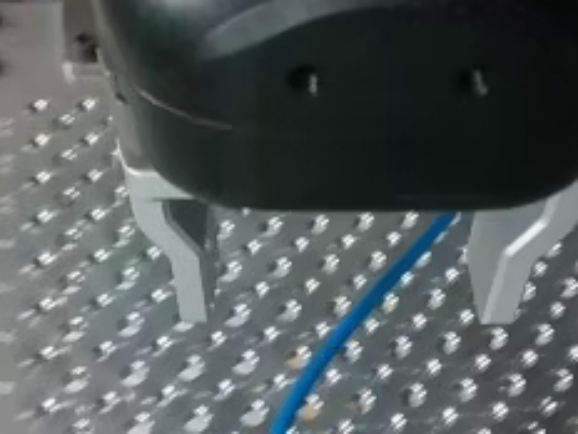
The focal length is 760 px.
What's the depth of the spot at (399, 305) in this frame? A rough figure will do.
Looks like 30cm.
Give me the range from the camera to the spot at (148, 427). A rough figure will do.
It's roughly 26cm from the lens.
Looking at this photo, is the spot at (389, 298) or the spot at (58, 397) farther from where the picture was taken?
My answer is the spot at (389, 298).
